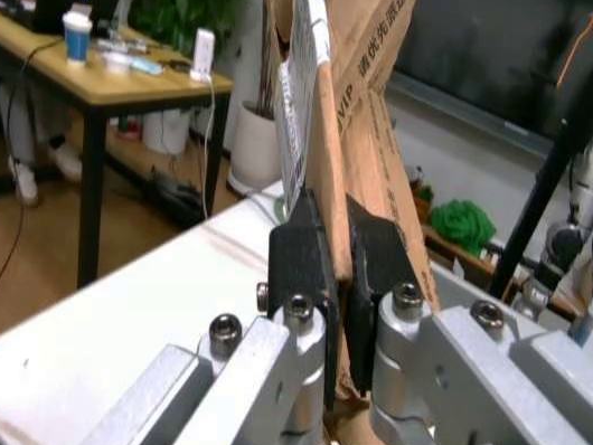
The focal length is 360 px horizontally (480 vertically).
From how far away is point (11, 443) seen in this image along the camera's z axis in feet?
1.094

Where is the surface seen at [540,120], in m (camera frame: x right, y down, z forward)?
(1.367, -0.431, 2.049)

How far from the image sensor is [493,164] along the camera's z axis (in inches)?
90.10

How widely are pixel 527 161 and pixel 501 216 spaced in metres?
0.290

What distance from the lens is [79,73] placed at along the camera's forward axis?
1.202 m

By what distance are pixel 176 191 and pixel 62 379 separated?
69.89 inches

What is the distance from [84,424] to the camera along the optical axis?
14.40 inches

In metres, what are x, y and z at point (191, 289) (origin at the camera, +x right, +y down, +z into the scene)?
(-0.165, 0.078, 0.565)

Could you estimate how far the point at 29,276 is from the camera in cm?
152.1

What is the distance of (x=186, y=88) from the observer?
148.1cm

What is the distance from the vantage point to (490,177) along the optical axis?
2.312 meters

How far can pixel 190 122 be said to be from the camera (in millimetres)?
2906

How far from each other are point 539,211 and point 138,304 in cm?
155.4

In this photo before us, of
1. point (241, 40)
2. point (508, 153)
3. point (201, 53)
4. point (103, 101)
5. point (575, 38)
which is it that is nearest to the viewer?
point (103, 101)

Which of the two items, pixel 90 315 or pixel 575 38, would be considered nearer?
pixel 90 315

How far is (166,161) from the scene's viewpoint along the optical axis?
2685mm

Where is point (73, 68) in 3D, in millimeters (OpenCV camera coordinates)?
(-778, -401, 1217)

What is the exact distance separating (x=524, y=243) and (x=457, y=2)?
3.865 feet

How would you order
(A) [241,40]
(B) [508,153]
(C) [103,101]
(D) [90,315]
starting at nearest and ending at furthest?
1. (D) [90,315]
2. (C) [103,101]
3. (B) [508,153]
4. (A) [241,40]

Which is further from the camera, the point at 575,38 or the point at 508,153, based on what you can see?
the point at 508,153

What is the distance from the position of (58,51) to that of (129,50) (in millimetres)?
350

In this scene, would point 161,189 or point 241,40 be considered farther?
point 241,40

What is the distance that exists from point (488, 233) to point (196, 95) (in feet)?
5.643
